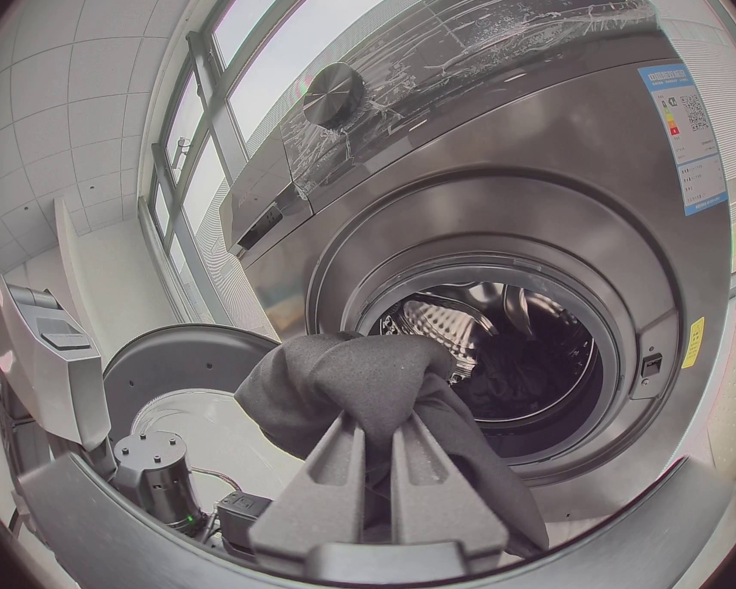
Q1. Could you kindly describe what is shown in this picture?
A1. In a bright room with large windows, a two-fingered gripper grasps a piece of dark cloth before a grey washing machine whose round door stands open.

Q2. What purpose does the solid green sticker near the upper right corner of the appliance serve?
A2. That sticker is blue and white, not green; it appears to be an energy label.

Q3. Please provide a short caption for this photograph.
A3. A gripper holds dark fabric in front of an open front-loading washing machine.

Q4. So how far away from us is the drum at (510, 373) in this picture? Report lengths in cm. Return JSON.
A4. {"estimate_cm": 36}

